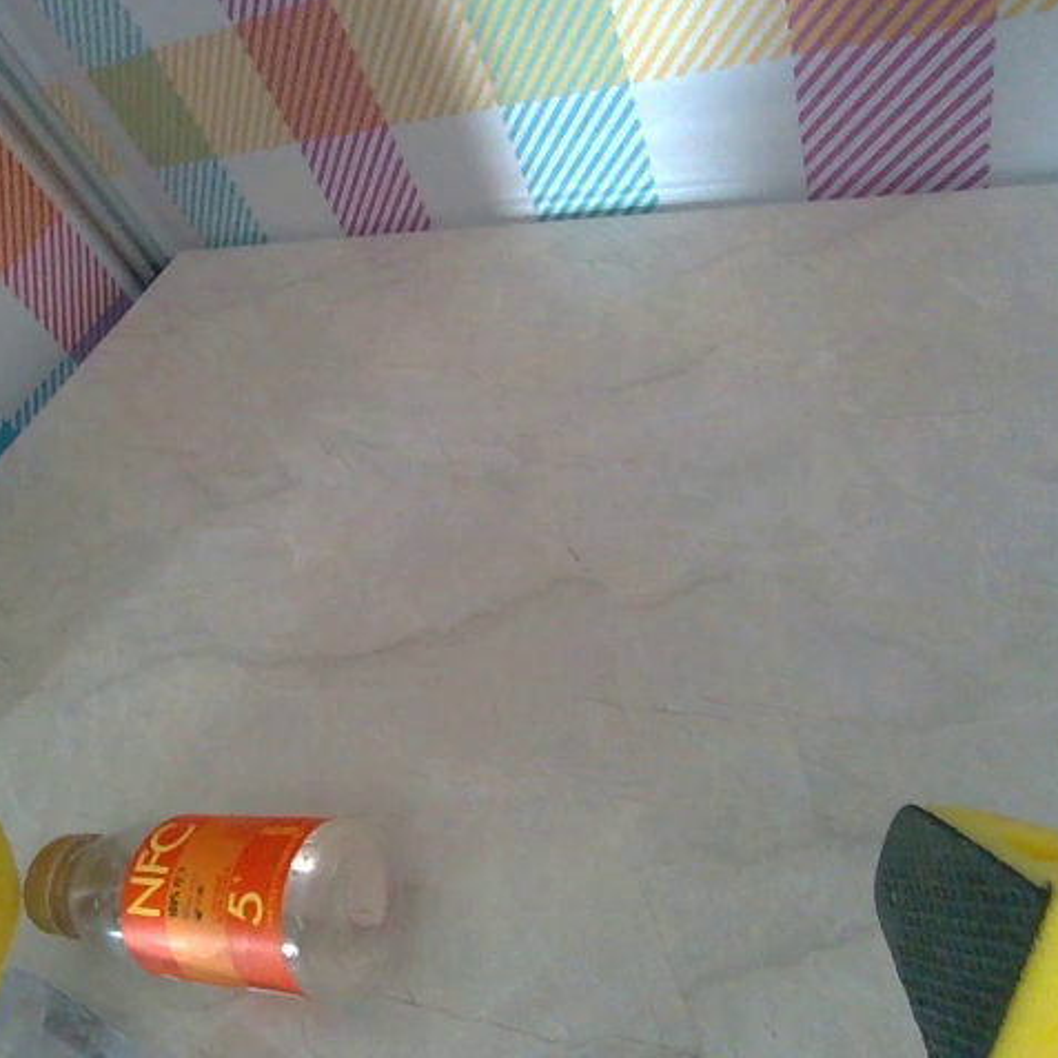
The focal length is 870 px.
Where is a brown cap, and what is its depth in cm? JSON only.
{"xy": [47, 881], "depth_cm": 34.5}
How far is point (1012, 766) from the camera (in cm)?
27.3
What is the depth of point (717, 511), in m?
0.379
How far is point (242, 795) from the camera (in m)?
0.389
